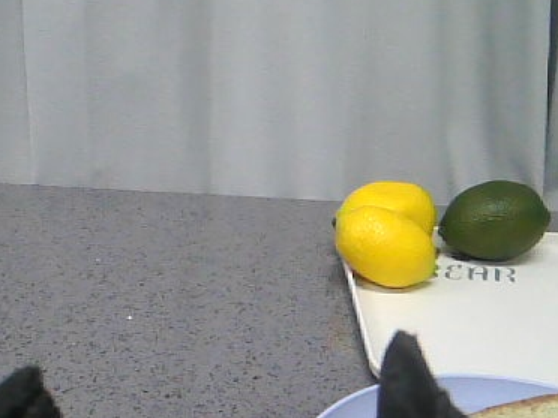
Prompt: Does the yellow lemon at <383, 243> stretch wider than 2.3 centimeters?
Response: Yes.

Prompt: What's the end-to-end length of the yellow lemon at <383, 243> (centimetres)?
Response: Around 7.9 centimeters.

